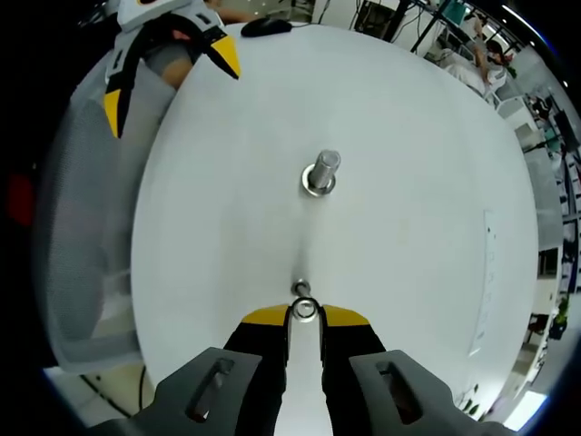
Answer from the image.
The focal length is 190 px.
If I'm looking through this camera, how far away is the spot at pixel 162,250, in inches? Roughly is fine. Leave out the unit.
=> 7
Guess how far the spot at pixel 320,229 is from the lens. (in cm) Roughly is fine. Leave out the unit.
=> 20
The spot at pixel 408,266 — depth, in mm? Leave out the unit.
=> 206
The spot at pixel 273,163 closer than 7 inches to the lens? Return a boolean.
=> false
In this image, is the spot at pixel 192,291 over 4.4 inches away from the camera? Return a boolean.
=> true
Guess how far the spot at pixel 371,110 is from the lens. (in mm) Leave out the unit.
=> 237
